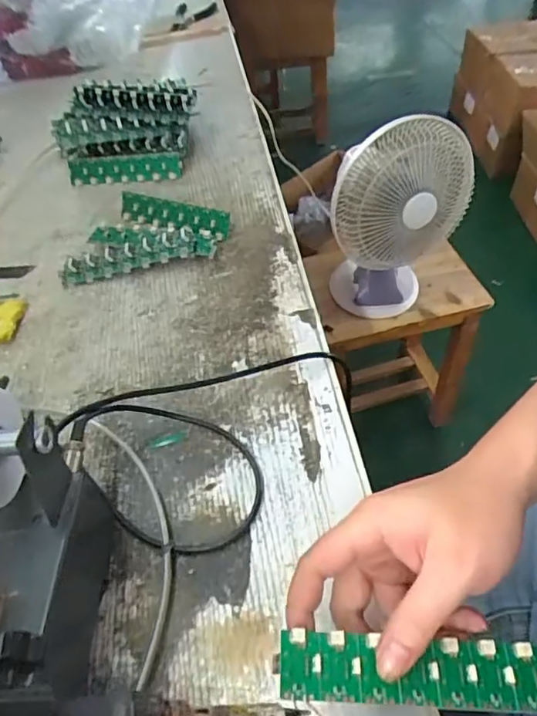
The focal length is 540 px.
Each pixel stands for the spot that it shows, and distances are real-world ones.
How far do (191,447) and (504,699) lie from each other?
0.813 ft

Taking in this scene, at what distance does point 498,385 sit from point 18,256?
1.144m

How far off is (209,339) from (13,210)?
31.9cm

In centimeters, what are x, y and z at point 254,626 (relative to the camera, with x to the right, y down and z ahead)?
(-0.8, 16.2, 32.6)

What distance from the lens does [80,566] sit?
352mm

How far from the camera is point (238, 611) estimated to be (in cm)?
33.3

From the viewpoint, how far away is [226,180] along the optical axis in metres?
0.633

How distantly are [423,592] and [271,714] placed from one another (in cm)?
9.1

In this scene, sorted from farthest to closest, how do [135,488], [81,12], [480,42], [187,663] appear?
[480,42] → [81,12] → [135,488] → [187,663]

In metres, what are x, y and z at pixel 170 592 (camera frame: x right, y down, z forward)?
(-0.062, 0.149, 0.343)

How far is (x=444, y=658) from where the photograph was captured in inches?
10.79

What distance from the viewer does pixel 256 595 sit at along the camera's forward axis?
339mm

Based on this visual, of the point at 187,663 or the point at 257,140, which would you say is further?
the point at 257,140

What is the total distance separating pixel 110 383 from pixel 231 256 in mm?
181

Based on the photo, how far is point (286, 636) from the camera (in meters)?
0.273

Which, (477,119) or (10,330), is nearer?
(10,330)

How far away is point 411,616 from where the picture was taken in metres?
0.264

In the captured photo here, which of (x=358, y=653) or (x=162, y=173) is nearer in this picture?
(x=358, y=653)

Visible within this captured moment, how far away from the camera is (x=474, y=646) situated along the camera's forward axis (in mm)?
280

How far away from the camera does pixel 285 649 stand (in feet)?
0.884

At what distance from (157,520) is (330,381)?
170 mm

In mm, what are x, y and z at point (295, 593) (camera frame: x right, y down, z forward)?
(14, 123, 282)

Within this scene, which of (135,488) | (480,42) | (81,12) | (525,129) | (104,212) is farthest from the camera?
(480,42)
